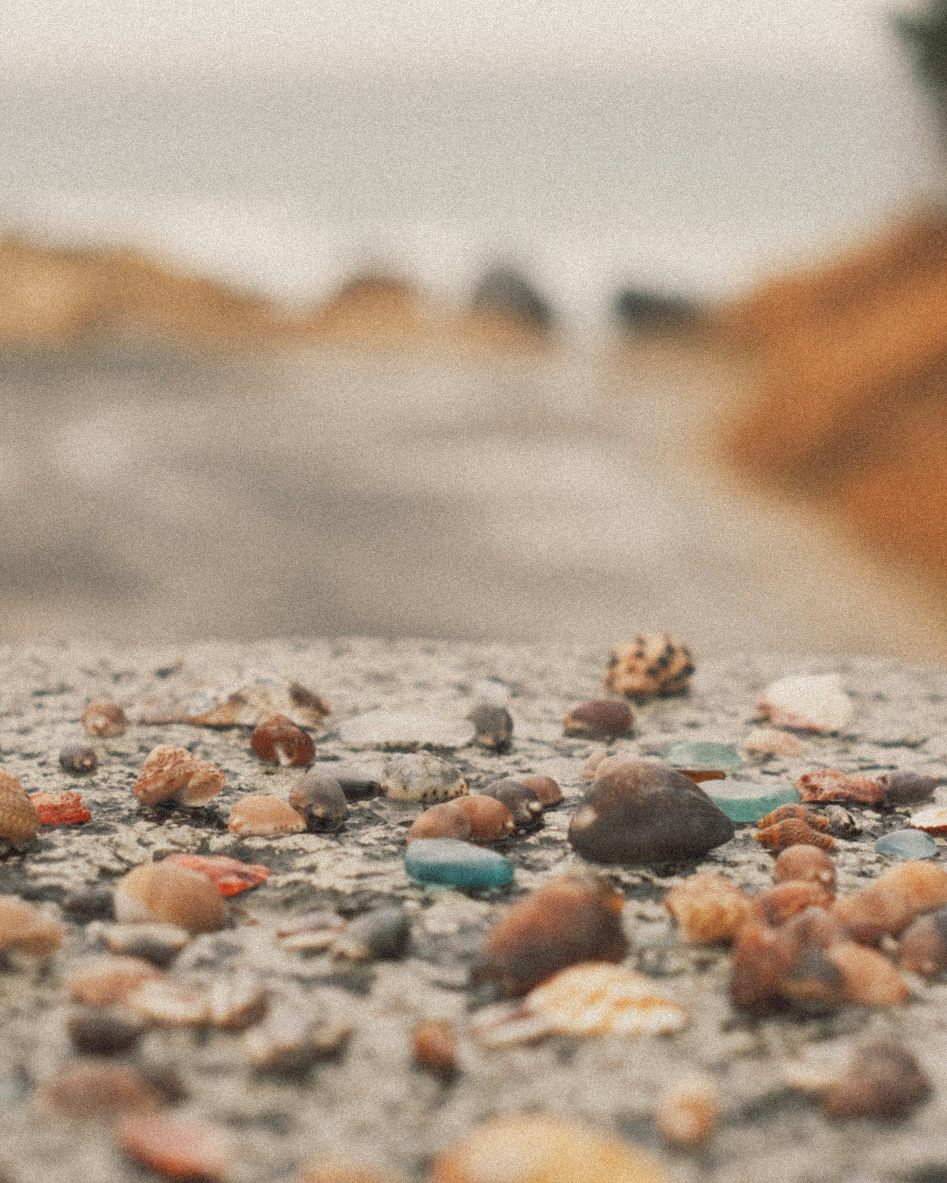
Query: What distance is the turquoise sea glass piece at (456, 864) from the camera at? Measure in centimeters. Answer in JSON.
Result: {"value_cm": 21.8}
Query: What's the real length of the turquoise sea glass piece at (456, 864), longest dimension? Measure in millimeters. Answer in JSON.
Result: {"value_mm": 14}
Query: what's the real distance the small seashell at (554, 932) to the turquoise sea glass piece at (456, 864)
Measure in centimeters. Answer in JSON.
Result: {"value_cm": 2.7}
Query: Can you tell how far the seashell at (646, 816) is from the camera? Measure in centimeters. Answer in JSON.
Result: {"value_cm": 22.7}
